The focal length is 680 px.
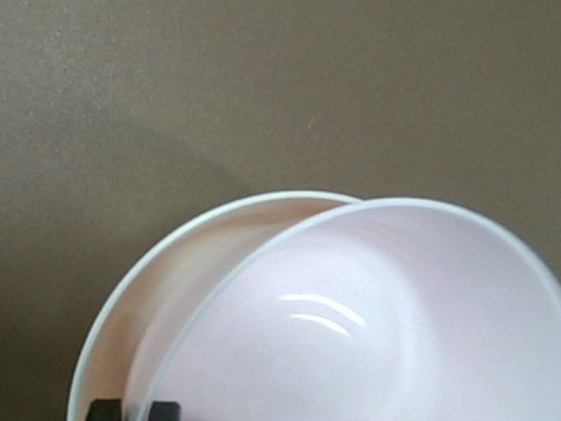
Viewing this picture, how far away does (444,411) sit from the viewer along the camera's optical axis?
7.44 inches

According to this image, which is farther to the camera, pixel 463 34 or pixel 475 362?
pixel 463 34

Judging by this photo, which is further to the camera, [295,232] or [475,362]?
[475,362]

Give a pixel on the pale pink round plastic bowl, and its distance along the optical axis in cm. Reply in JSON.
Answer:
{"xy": [367, 399], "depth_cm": 19.3}

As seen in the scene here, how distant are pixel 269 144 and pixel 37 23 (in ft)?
0.263

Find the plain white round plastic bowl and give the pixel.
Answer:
(155, 311)

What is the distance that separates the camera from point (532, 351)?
178 millimetres

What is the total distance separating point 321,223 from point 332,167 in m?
0.048

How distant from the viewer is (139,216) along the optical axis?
206 millimetres

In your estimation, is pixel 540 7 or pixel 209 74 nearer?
pixel 209 74

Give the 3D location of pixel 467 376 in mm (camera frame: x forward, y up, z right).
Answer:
(186, -43, 47)

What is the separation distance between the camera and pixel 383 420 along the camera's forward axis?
19.3cm

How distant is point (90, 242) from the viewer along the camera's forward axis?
0.662ft

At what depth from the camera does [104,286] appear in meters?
0.204

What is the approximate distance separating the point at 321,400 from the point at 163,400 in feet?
0.161

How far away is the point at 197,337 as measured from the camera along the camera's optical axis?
0.588ft

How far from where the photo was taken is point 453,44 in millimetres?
236

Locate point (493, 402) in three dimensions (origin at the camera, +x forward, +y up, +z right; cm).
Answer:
(18.2, -4.8, 5.3)
